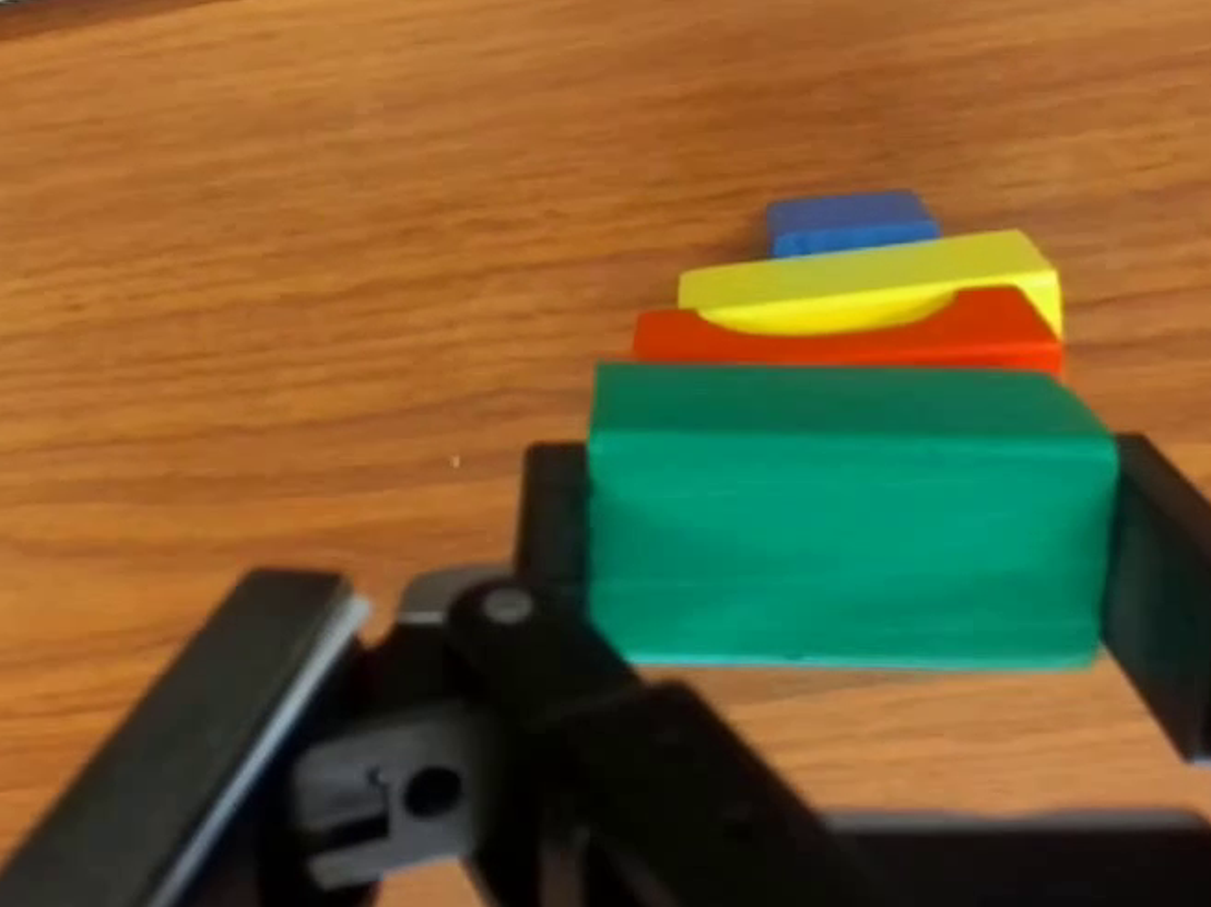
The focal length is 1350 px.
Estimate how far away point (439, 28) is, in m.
0.270
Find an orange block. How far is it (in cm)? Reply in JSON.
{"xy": [983, 334], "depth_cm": 20.1}
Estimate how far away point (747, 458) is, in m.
0.151
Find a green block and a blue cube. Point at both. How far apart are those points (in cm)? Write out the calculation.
Green block: pixel (845, 515), depth ≈ 15.2 cm
Blue cube: pixel (828, 223), depth ≈ 25.3 cm
Difference in the image plane ≈ 4.6 cm
Depth difference = 25.3 - 15.2 = 10.1 cm
Straight-line distance = √(difference in the image plane² + depth difference²) = √(4.6² + 10.1²) = 11.1 cm
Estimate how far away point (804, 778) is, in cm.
31.8
